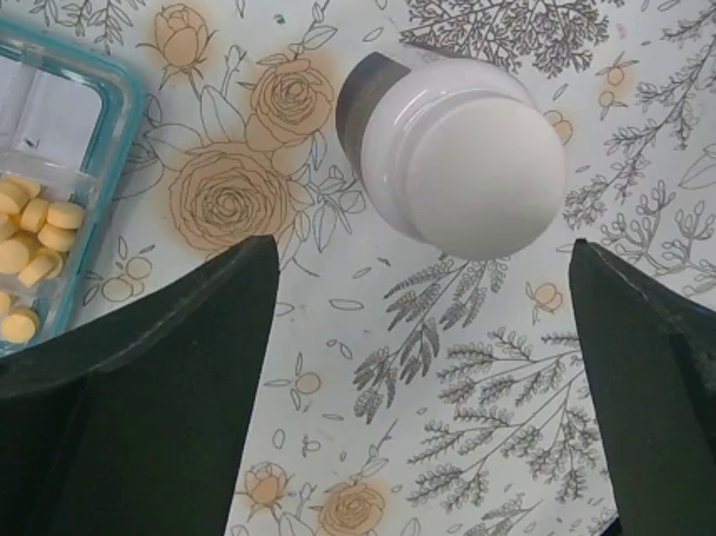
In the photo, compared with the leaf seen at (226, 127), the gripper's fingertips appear lower.
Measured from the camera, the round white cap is 0.148 meters away.
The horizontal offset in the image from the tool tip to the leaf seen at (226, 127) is 0.066 meters to the left.
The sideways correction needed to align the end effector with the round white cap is 0.014 meters to the right.
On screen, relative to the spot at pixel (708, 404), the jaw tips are higher.
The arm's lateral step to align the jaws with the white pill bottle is 0.007 meters to the right.
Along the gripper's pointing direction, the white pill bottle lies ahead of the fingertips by 0.014 meters.
